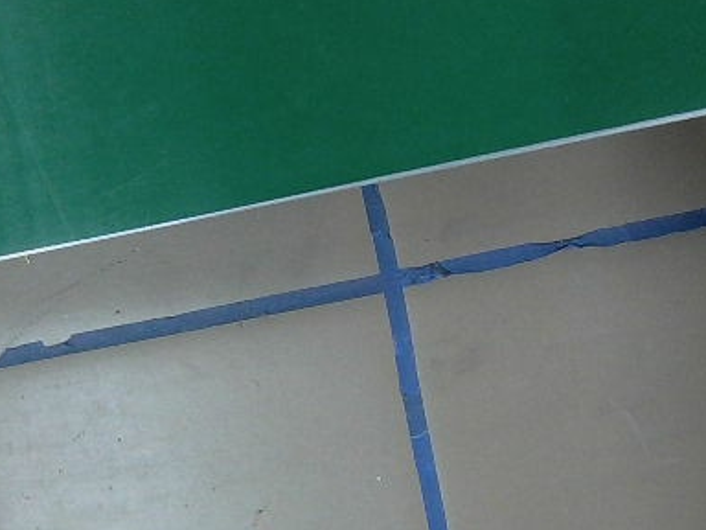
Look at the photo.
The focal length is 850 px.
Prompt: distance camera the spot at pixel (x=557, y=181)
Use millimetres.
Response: 449 mm.

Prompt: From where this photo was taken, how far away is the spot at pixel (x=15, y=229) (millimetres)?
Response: 383 mm.

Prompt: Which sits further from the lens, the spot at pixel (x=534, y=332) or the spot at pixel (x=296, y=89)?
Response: The spot at pixel (x=534, y=332).

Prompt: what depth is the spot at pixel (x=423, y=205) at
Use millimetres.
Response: 451 mm.

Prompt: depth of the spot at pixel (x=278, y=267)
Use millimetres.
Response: 454 mm.

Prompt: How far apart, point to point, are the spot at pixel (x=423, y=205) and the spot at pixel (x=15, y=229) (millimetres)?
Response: 202 mm.

